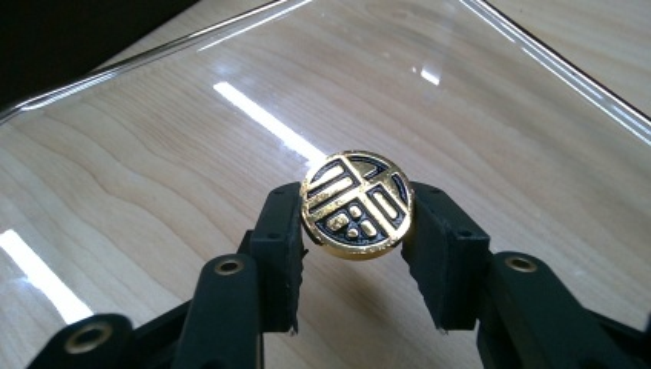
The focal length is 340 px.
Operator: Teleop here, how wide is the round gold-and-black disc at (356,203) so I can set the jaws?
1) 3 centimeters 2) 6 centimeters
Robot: 1) 3 centimeters
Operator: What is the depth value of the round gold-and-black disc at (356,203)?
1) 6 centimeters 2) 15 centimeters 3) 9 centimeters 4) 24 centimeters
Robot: 3) 9 centimeters
